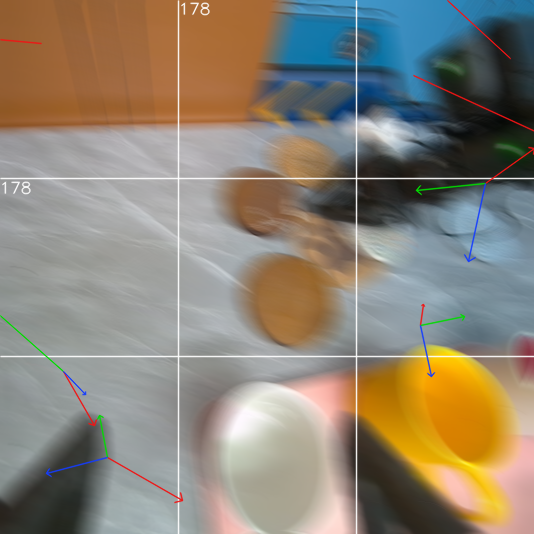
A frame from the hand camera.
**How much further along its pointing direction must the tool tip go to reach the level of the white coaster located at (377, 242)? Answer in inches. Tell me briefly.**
About 12.4 in along the axis.

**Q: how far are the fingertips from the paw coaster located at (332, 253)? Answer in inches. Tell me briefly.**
Around 13.8 in to the paw coaster located at (332, 253).

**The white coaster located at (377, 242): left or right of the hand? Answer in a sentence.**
Pretty sure it's right.

